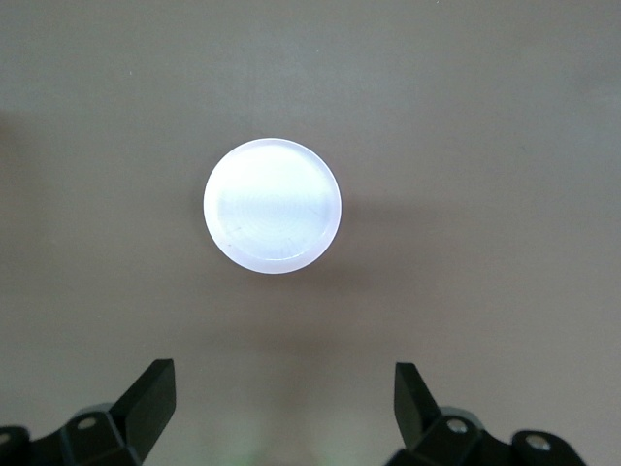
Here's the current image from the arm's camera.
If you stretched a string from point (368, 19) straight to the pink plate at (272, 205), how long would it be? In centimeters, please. They're about 26.8 centimeters apart.
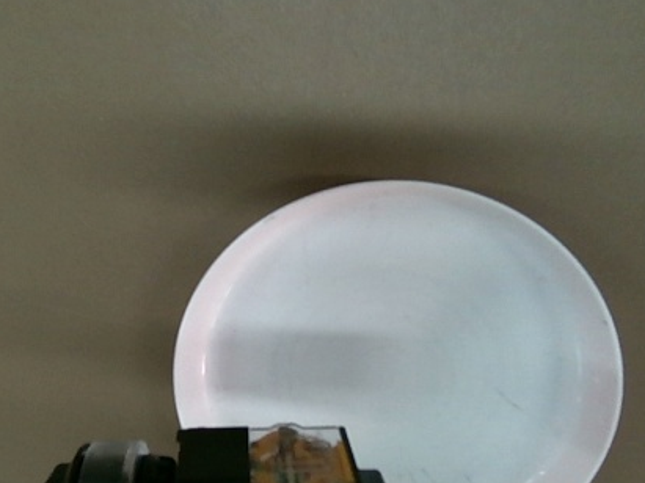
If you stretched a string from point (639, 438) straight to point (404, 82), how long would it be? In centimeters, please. They're about 18.8 centimeters apart.
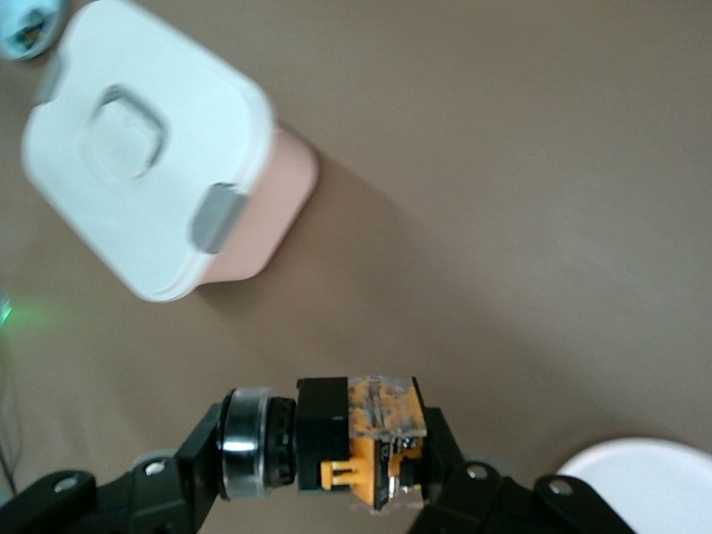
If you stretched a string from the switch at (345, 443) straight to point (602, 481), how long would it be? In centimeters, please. They're about 37.6 centimeters apart.
